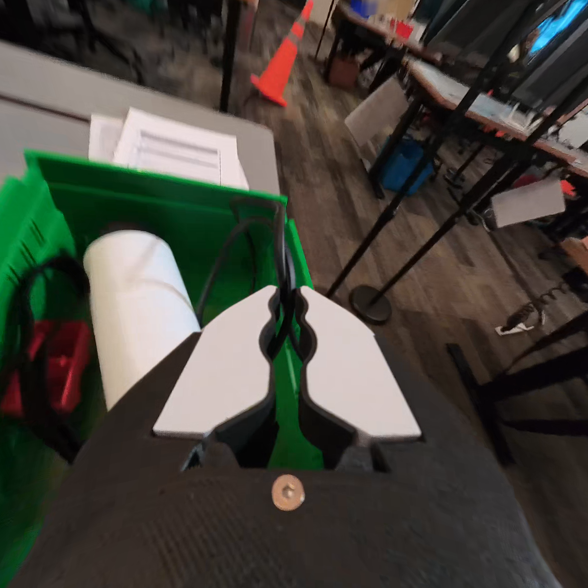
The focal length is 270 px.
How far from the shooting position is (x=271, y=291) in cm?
12.1

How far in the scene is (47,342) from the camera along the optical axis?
172 millimetres

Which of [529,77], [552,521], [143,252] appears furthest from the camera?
[552,521]

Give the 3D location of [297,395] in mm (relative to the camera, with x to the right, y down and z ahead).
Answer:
(2, 81, 212)

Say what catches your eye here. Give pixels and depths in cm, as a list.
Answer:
- green bin [162, 205]: 26.0 cm

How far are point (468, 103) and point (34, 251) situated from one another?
0.855m

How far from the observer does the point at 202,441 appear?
61 millimetres

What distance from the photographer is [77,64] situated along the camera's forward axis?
175.5 centimetres

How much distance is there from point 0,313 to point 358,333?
219 mm

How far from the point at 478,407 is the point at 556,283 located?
192.1 centimetres

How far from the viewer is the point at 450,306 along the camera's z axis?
1.683 metres

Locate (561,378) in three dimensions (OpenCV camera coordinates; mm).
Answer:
(1027, 327, 1050)

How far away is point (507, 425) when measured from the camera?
1.191 meters

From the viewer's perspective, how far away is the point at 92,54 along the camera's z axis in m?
1.909

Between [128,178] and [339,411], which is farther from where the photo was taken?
[128,178]

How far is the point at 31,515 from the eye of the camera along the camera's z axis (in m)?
0.162

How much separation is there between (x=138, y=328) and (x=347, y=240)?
165.1 centimetres

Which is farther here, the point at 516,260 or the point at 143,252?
the point at 516,260
